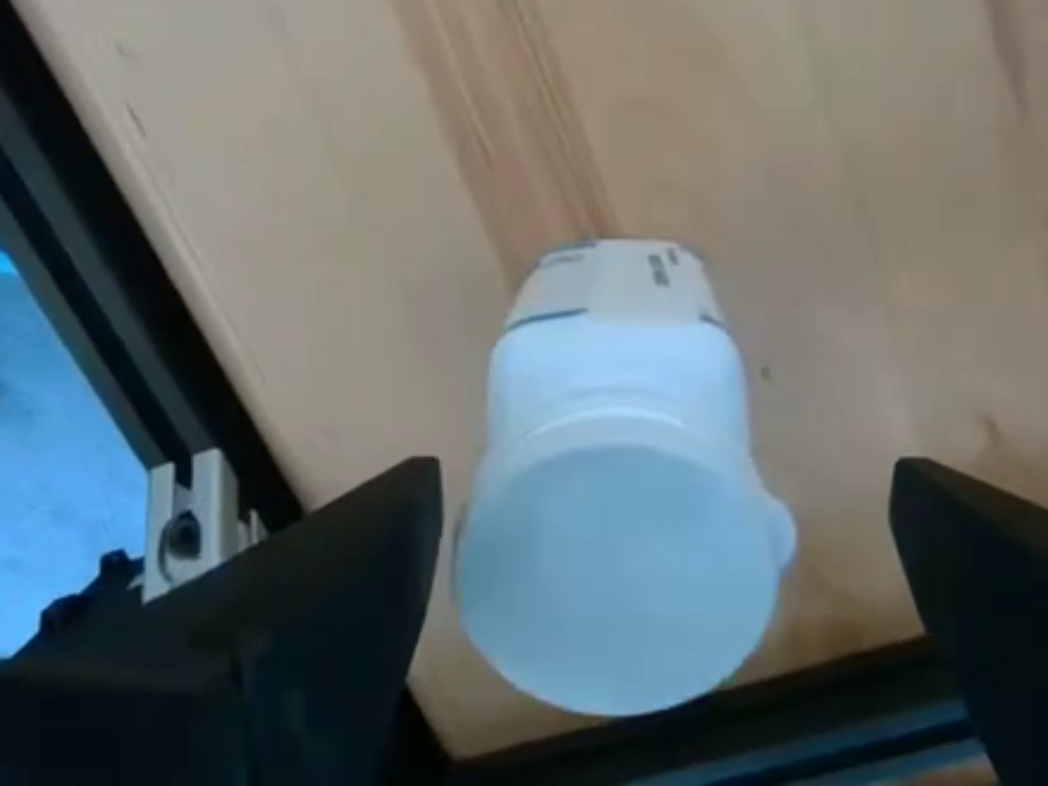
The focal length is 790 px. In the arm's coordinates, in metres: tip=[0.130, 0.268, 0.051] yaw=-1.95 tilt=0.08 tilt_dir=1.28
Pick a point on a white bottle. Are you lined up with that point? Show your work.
White bottle: pixel (629, 536)
Spot straight below the gripper: (683, 488)
Error right in the picture ~ -0.006 m
Error up in the picture ~ 0.006 m (measured in the arm's xy plane; from this camera angle, the point appears below the landing spot)
Picture right, in the arm's axes = (cos(yaw), sin(yaw)) = (cos(-1.95), sin(-1.95)) = (-0.370, -0.929)
Picture up, in the arm's axes = (-sin(yaw), cos(yaw)) = (0.929, -0.370)
Move = error right * picture right + error up * picture up = -0.006 * (-0.370, -0.929) + 0.006 * (0.929, -0.370) = (0.008, 0.003) m
Goal = tip + move = (0.130, 0.268) + (0.008, 0.003) = (0.138, 0.271) m
Length of the move = sqrt(0.008**2 + 0.003**2) = 0.009 m
Lined up (within 0.02 m)? 0.009 < 0.02, so yes
